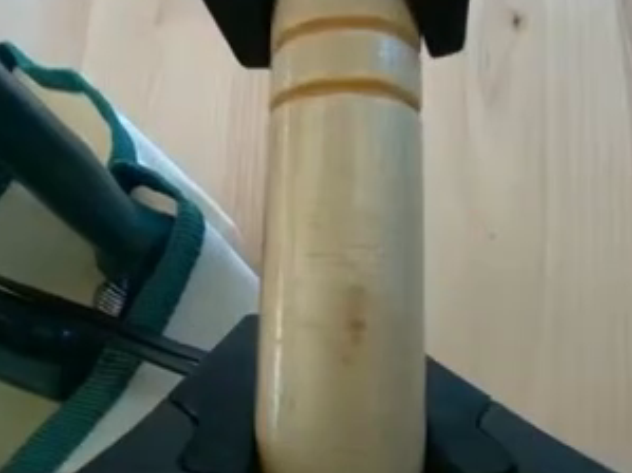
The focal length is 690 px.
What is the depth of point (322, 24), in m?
0.071
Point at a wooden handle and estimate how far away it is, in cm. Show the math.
Pixel: (343, 294)
Edge pixels: (267, 241), (421, 241)
Apparent span = 421 - 267 = 154 px
Physical span ≈ 1.6 cm
Distance from the camera = focal length × physical span / apparent span = 690 × 1.6 / 154 = 7.2 cm
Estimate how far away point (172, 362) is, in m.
0.132
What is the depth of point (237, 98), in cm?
28.2
